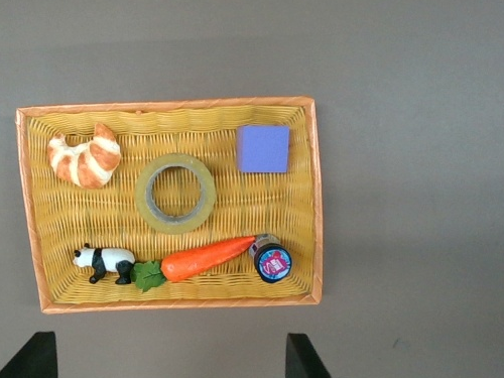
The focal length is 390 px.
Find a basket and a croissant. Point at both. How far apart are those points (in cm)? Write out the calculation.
Basket: at (68, 217), depth: about 58.4 cm
Croissant: at (86, 164), depth: about 52.8 cm
Offset in the image plane: about 8.4 cm
Depth offset = 58.4 - 52.8 = 5.6 cm
Straight-line distance = sqrt(offset in the image plane^2 + depth offset^2) = sqrt(8.4^2 + 5.6^2) = 10.1 cm
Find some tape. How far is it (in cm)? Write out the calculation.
Pixel: (166, 224)
Edge pixels: (135, 193), (216, 193)
Size in pixels = 216 - 135 = 81 px
Real size: about 11.0 cm
Depth = focal length * real size / size in pixels = 390 * 11.0 / 81 = 53.0 cm
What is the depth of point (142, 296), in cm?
56.3
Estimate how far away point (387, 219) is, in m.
0.594
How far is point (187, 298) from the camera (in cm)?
55.8
